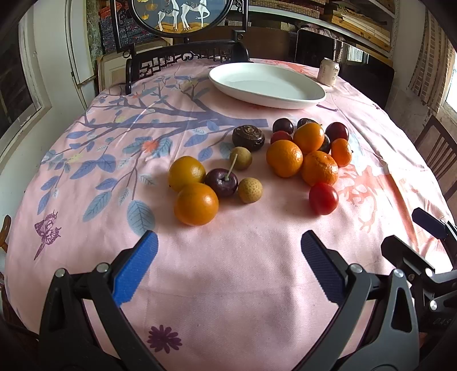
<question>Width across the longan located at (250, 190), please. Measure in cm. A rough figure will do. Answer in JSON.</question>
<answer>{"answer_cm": 2}</answer>
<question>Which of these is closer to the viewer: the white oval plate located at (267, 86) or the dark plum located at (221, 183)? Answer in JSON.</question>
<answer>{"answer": "dark plum"}</answer>
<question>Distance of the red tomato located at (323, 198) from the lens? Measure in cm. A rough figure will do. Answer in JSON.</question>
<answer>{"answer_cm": 15}</answer>
